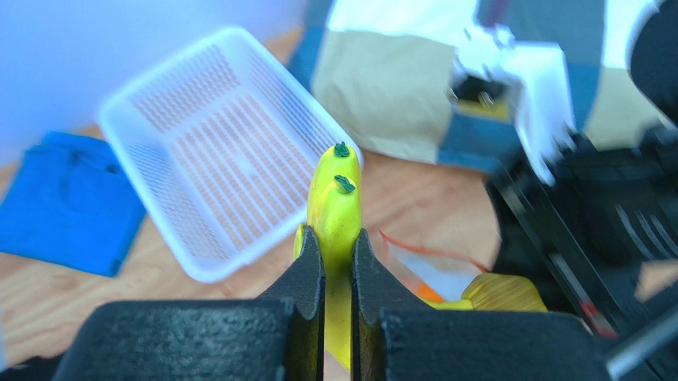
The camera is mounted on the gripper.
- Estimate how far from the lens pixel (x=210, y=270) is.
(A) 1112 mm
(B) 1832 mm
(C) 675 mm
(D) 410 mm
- (D) 410 mm
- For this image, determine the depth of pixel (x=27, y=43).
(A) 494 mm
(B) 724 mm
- (A) 494 mm
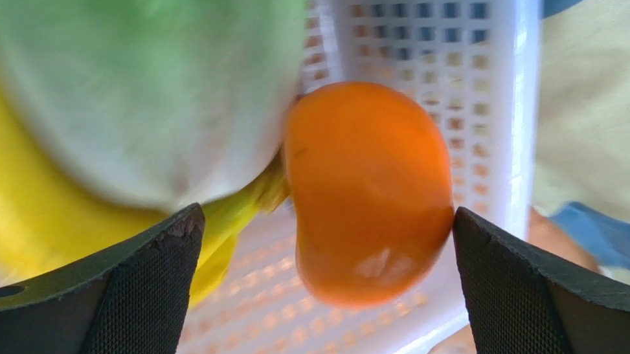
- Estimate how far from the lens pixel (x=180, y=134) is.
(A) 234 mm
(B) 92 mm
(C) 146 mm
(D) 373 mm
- (C) 146 mm
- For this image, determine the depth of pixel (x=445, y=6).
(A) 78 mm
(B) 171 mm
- (B) 171 mm
